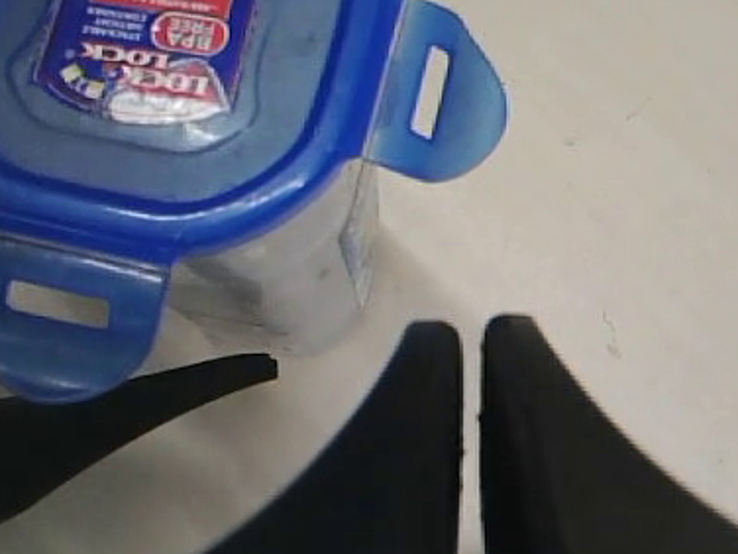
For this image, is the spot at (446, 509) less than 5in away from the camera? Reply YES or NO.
YES
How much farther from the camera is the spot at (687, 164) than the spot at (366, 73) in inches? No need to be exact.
7in farther.
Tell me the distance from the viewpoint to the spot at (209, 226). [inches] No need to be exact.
The spot at (209, 226) sits about 7in away.
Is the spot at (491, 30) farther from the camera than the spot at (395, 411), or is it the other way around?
The spot at (491, 30) is further.
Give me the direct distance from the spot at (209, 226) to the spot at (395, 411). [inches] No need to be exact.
Looks like 3in.
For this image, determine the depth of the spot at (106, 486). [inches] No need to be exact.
Around 13in.
